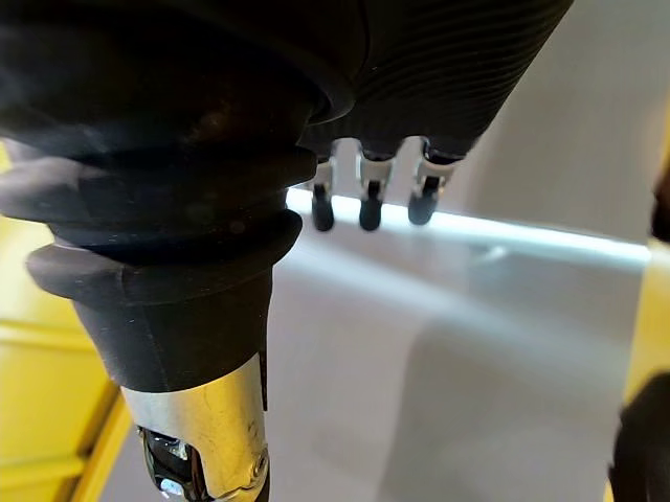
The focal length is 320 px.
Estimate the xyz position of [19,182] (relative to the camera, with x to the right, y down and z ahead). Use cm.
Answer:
(-4.9, -1.3, 5.0)

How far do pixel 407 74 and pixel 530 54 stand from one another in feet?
0.099

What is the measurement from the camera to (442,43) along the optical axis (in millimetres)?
73

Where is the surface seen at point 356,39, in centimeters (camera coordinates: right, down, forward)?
(0.6, -4.5, 6.3)

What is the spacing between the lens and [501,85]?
8.4 cm

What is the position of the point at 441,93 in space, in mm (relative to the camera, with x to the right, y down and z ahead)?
(32, -47, 87)

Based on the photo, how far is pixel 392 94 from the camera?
0.287 feet

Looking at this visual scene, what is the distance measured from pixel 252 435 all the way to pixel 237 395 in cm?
1.7

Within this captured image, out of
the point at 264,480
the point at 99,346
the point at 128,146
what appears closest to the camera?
the point at 128,146

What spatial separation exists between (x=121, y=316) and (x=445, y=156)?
0.389 ft

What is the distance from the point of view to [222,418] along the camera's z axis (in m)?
0.081

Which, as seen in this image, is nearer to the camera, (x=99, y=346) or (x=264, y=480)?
(x=99, y=346)

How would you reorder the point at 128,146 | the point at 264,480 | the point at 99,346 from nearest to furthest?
the point at 128,146
the point at 99,346
the point at 264,480

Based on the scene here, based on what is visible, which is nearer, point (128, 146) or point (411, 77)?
point (128, 146)

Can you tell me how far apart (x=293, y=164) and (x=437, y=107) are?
0.052 metres

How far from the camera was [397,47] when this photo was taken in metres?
0.072

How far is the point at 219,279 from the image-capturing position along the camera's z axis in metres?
0.063

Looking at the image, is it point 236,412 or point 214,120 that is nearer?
point 214,120

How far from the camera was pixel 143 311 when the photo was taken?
6.5 centimetres

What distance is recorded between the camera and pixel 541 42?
0.249 feet

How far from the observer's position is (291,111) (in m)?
0.063

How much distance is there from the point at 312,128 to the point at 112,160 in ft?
0.198
